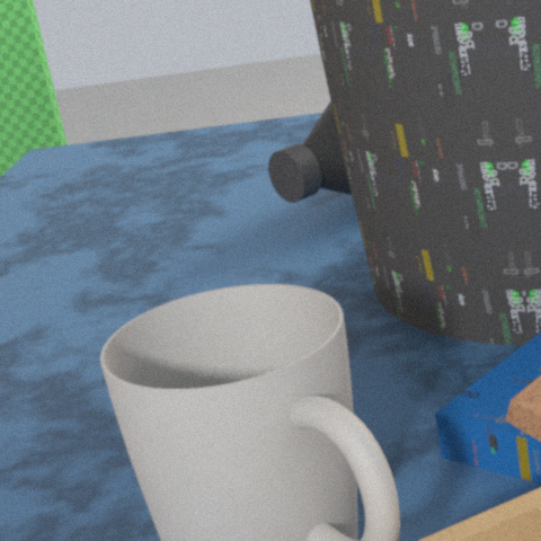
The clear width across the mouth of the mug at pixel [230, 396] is 7.5 centimeters.
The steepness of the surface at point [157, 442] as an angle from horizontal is 86 degrees.
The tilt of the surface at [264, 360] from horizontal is 86 degrees.
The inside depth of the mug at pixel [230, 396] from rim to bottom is 7.6 centimeters.
